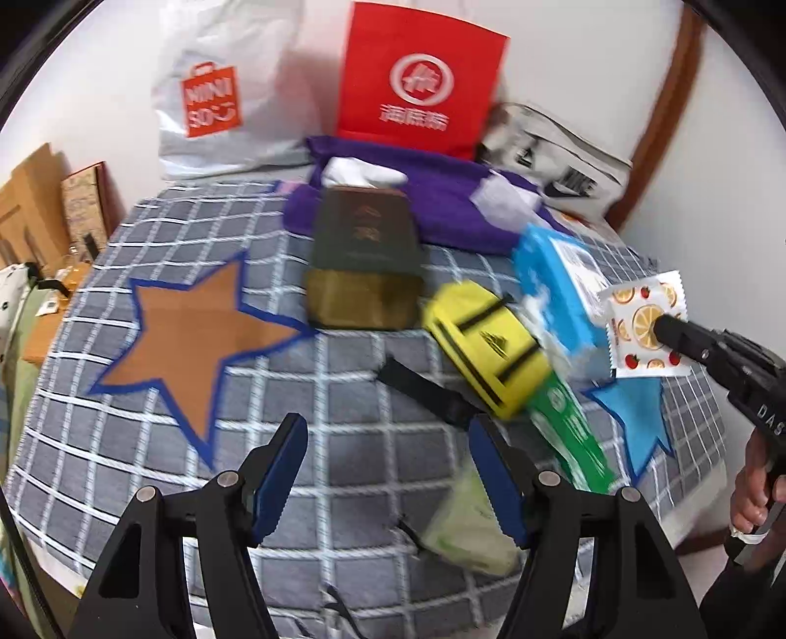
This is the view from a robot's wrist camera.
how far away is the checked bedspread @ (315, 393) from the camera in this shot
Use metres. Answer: 0.195 m from the camera.
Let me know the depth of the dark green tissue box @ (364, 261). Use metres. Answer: I'd estimate 0.188 m.
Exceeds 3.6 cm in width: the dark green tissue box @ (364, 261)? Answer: Yes.
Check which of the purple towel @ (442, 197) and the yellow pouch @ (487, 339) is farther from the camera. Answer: It would be the purple towel.
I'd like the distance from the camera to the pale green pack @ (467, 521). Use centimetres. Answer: It's about 14.2 cm away.
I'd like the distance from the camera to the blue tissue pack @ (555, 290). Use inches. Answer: That's 9.2 in.
